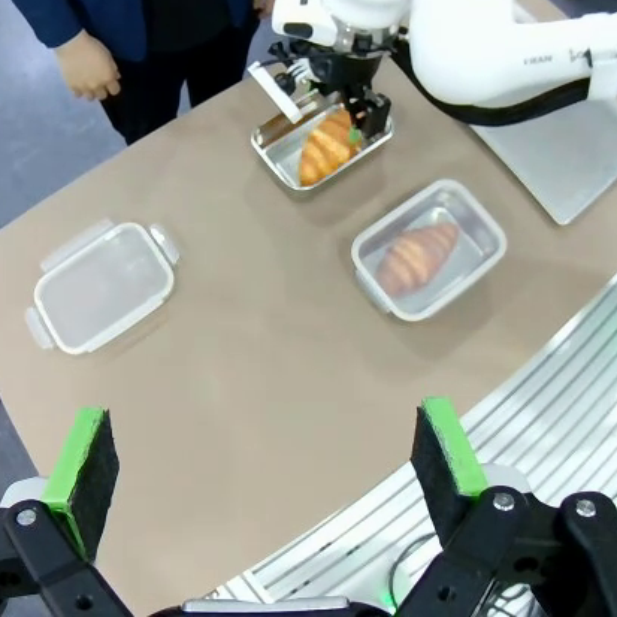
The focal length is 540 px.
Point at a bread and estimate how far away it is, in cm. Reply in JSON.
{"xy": [324, 148], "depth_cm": 71.8}
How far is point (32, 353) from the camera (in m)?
0.700
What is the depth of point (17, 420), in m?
0.671
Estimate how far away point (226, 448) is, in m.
0.652
